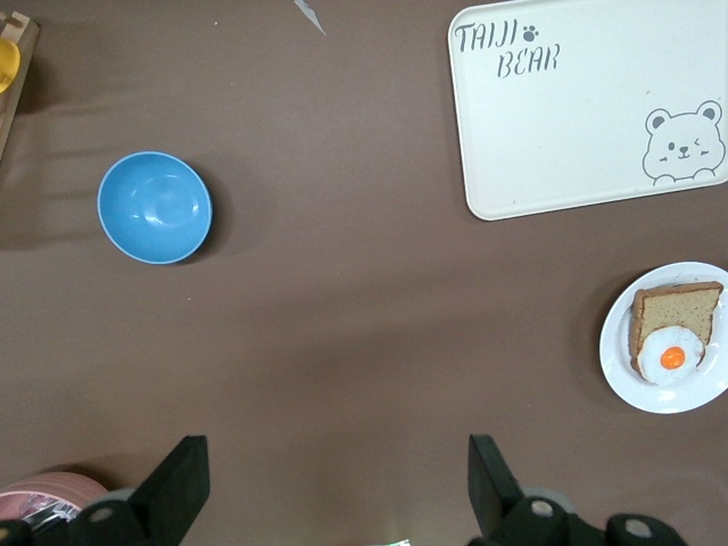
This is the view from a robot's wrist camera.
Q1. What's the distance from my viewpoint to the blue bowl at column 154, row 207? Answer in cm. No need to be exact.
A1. 57

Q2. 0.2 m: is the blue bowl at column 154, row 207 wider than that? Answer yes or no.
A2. No

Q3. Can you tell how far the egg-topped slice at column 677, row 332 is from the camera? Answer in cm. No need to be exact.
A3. 60

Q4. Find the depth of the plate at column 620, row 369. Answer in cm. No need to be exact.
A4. 63

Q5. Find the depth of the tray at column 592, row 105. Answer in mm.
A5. 573

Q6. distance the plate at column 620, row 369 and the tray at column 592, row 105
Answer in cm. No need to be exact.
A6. 37

